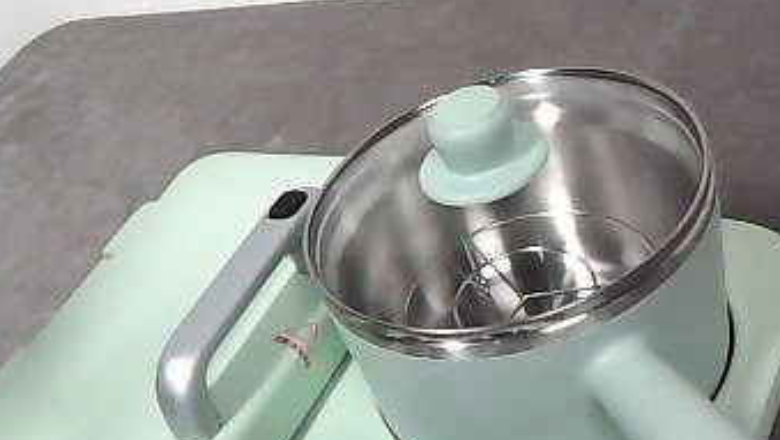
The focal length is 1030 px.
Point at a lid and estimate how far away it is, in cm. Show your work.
Location: (507, 215)
Edges: (322, 284), (702, 137)
Apparent size = √((702 - 322)² + (284 - 137)²) = 407 px
True size ≈ 15.0 cm
Depth = focal length × true size / apparent size = 1030 × 15.0 / 407 = 38.0 cm
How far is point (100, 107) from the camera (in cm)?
94.0
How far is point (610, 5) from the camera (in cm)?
73.3
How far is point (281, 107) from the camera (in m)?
0.814
